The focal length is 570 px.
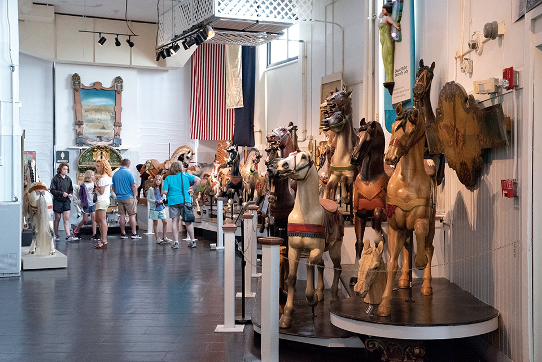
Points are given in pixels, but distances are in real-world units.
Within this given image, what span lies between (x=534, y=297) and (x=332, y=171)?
2740 millimetres

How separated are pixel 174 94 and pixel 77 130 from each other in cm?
348

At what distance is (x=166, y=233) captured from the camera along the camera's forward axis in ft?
47.2

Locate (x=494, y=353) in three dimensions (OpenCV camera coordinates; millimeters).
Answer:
(1779, 1369, 4508)

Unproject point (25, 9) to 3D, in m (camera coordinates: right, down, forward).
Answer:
(-6.74, -4.69, 15.54)

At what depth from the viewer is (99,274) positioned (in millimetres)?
8578

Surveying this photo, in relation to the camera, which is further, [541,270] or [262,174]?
[262,174]

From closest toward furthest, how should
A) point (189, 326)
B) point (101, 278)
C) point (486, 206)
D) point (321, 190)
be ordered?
1. point (486, 206)
2. point (189, 326)
3. point (321, 190)
4. point (101, 278)

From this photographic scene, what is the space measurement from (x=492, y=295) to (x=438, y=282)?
1.06 m

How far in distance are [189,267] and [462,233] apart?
4.95m

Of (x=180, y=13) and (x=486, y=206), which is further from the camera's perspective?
(x=180, y=13)

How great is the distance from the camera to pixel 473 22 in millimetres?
5000

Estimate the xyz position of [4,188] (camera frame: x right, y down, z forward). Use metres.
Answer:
(-4.17, 0.12, 8.87)

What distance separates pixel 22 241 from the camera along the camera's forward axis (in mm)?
11336

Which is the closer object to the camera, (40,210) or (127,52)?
(40,210)

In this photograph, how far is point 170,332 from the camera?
541 cm

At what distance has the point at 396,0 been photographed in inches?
282

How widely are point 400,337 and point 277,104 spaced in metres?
11.6

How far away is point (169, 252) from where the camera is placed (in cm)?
1084

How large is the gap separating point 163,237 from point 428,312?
8725mm

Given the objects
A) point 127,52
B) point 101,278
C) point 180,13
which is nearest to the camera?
point 101,278

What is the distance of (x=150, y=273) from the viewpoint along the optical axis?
28.2 feet

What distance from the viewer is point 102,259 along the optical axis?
32.8 feet
